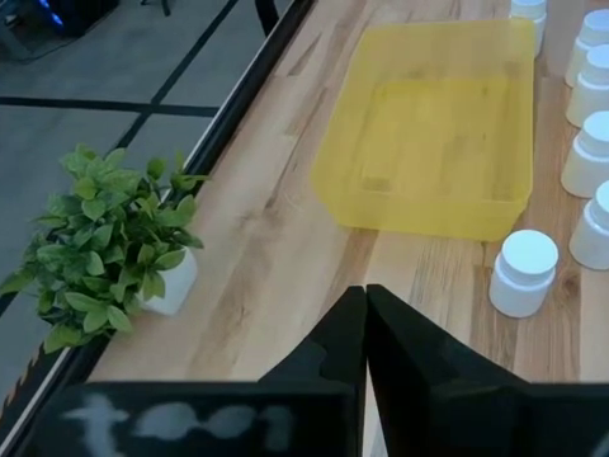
Find the distance between the point at (x=121, y=56) and the camera. (in inches) Tell me briefly. Answer: About 96.7 inches from the camera.
What distance is the point at (x=22, y=154) from the camera at, in inches? Answer in a sentence. Answer: The camera is 82.9 inches from the point at (x=22, y=154).
How far into the scene is the point at (x=420, y=141), counting from the camera, in inches? Tell me briefly. Answer: Somewhere near 17.6 inches.
Does the point at (x=138, y=380) fall at a range of less than 8 inches from the camera? (Y/N) Answer: N.
distance from the point at (x=138, y=380) to the point at (x=420, y=141), in inches? Tell me briefly. Answer: approx 14.5 inches
Which of these two is further from the camera: the point at (x=517, y=20), the point at (x=311, y=391)? Answer in a sentence. Answer: The point at (x=517, y=20), it's more distant.
